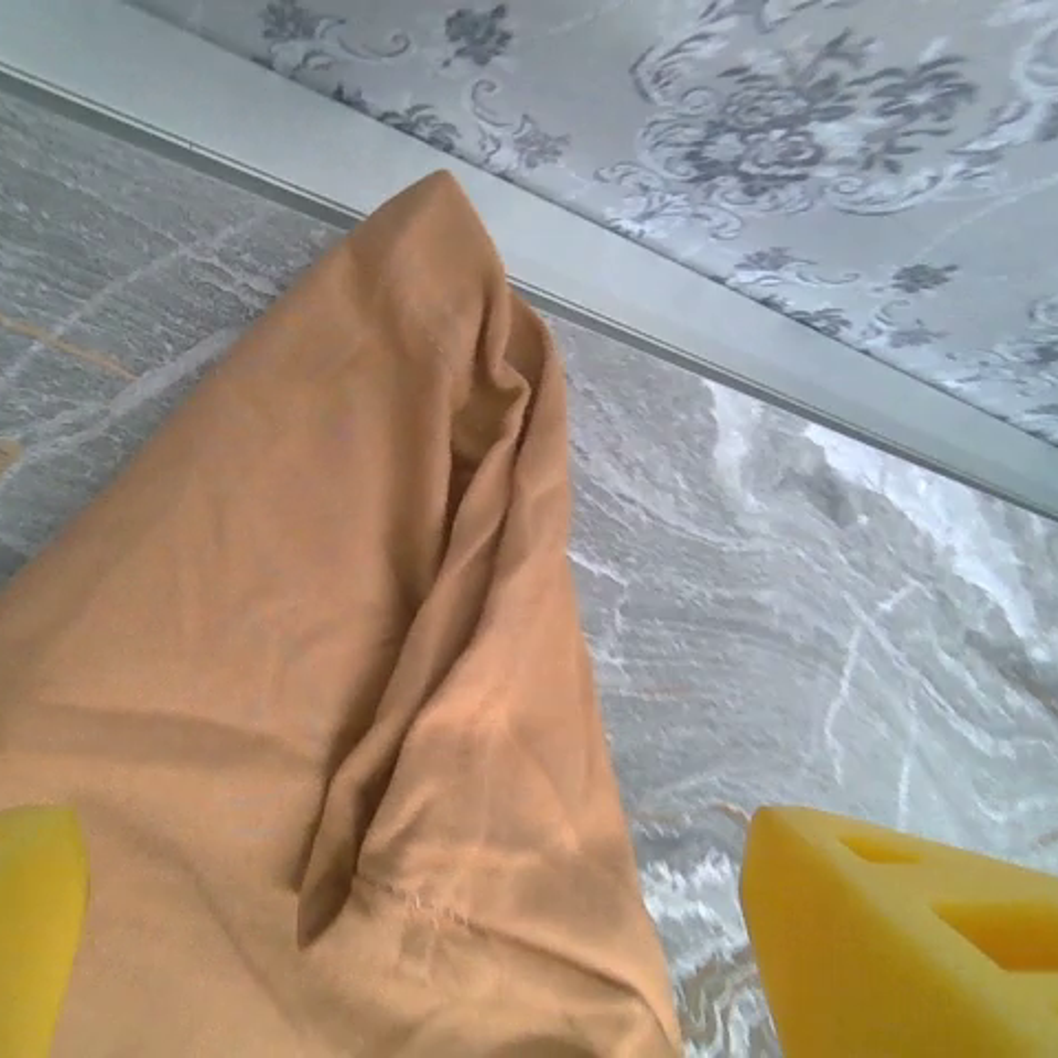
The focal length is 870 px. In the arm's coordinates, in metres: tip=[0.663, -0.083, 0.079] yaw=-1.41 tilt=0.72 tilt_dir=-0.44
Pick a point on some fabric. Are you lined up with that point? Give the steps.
Fabric: at (294, 671)
Going straight down, the gripper lands at: (283, 791)
Offset right in the picture ≈ 0.001 m
Offset up in the picture ≈ 0.019 m
Picture right, in the arm's axes = (cos(yaw), sin(yaw)) = (cos(-1.41), sin(-1.41)) = (0.160, -0.987)
Picture up, in the arm's axes = (-sin(yaw), cos(yaw)) = (0.987, 0.160)
Move = offset right · picture right + offset up · picture up = 0.001 · (0.160, -0.987) + 0.019 · (0.987, 0.160) = (0.019, 0.002) m
Target = tip + move = (0.663, -0.083) + (0.019, 0.002) = (0.682, -0.081) m
Length of the move = √(0.019² + 0.002²) = 0.019 m
Lined up (within 0.02 m)? 0.019 < 0.02, so yes
